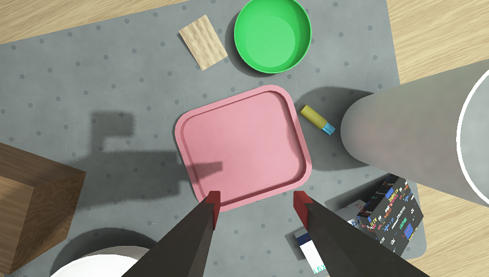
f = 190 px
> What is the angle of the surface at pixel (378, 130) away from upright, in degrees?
2
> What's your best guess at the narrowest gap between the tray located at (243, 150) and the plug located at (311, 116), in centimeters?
0.7
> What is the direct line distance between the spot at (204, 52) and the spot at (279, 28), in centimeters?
10.7
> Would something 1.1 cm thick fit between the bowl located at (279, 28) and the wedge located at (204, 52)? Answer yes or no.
yes
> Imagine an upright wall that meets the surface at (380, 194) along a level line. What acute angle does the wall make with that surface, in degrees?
1
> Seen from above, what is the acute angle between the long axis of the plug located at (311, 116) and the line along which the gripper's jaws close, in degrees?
38
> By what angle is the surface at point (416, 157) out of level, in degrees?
89
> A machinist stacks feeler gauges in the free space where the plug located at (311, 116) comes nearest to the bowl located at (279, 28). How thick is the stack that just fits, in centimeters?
5.2
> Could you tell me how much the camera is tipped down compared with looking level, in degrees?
86
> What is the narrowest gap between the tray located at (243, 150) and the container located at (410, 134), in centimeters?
5.3
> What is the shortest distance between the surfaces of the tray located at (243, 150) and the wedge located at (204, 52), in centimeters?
4.9
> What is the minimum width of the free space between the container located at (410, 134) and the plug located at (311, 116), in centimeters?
1.1
